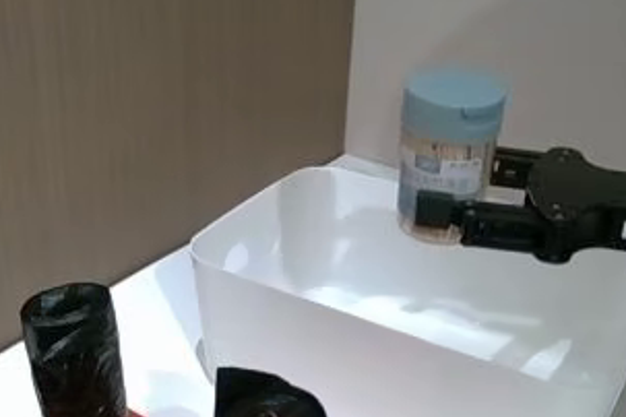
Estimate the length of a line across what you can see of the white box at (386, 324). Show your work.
True span ≈ 27.4 cm
Edge pixels: (195, 265), (617, 395)
Span in pixels = √((617 − 195)² + (395 − 265)²) = 442 px
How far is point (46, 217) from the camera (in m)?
0.645
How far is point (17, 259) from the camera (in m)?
0.634
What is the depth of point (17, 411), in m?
0.585
